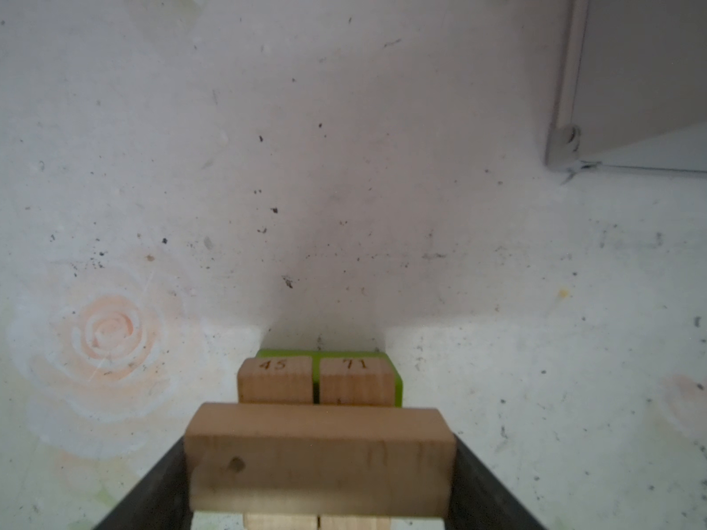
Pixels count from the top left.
(1) Depth to the tan bar at (321, 454), please. (Unit: cm) Just the number.
Solution: 8.0
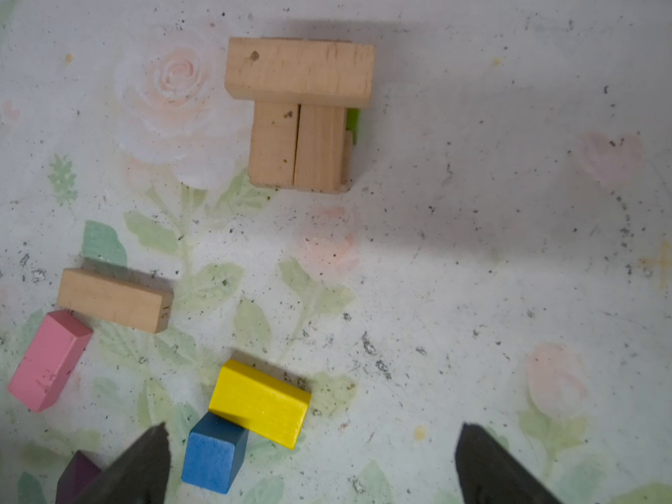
(2) Depth to the pink block at (50, 360), please. (Unit: cm) Just the number.
Solution: 22.2
